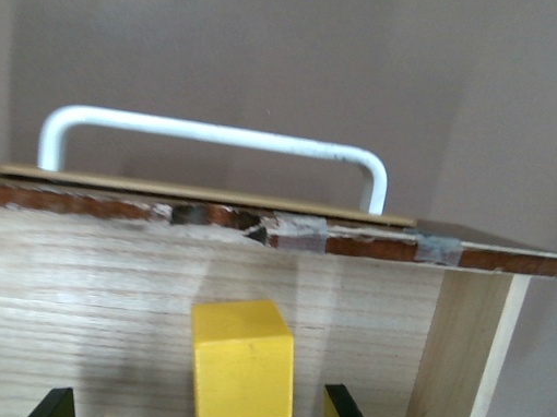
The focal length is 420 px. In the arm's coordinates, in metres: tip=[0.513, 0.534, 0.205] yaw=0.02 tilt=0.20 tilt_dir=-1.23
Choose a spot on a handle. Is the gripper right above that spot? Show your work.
Handle: pixel (67, 117)
Spot straight below the gripper: (199, 335)
Error right in the image ≈ -0.056 m
Error up in the image ≈ 0.102 m
Image right, in the arm's axes = (cos(yaw), sin(yaw)) = (cos(0.02), sin(0.02)) = (1.000, 0.020)
Image up, in the arm's axes = (-sin(yaw), cos(yaw)) = (-0.020, 1.000)
Move = error right · image right + error up · image up = -0.056 · (1.000, 0.020) + 0.102 · (-0.020, 1.000) = (-0.058, 0.101) m
Target = tip + move = (0.513, 0.534) + (-0.058, 0.101) = (0.455, 0.635) m
Length of the move = √((-0.058)² + 0.101²) = 0.116 m
Lined up (within 0.02 m)? 0.116 ≥ 0.02, so no
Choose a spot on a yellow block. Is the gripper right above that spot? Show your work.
Yellow block: pixel (241, 338)
Spot straight below the gripper: (199, 335)
Error right in the image ≈ 0.020 m
Error up in the image ≈ 0.001 m
Image right, in the arm's axes = (cos(yaw), sin(yaw)) = (cos(0.02), sin(0.02)) = (1.000, 0.020)
Image up, in the arm's axes = (-sin(yaw), cos(yaw)) = (-0.020, 1.000)
Move = error right · image right + error up · image up = 0.020 · (1.000, 0.020) + 0.001 · (-0.020, 1.000) = (0.020, 0.001) m
Target = tip + move = (0.513, 0.534) + (0.020, 0.001) = (0.533, 0.535) m
Length of the move = √(0.020² + 0.001²) = 0.02002 m
Lined up (within 0.02 m)? 0.02002 ≥ 0.02, so no
